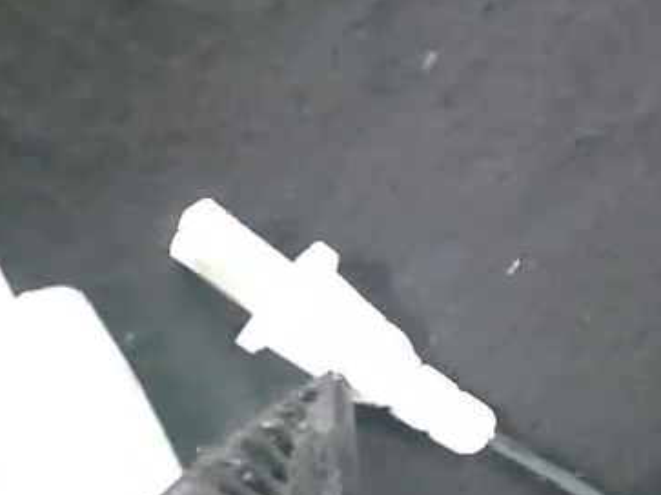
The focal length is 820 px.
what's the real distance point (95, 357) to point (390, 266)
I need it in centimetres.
4.6 centimetres

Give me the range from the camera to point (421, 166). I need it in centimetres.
13.0 centimetres

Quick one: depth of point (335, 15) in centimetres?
12.7 centimetres

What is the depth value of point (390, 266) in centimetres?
13.2 centimetres

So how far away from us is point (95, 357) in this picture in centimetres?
11.9 centimetres

